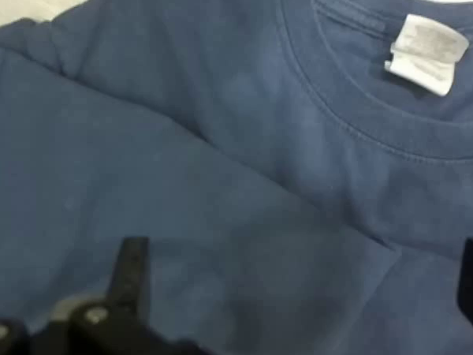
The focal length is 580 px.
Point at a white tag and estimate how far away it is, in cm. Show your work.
Position in the image: (426, 51)
Edge pixels: (413, 83), (441, 24)
Size in pixels = sqrt((441 - 413)**2 + (83 - 24)**2) = 65 px
True size ~ 3.1 cm
Depth = focal length * true size / size in pixels = 580 * 3.1 / 65 = 27.7 cm
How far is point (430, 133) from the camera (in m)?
0.298
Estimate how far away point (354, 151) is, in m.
0.302
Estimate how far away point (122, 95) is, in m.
0.306
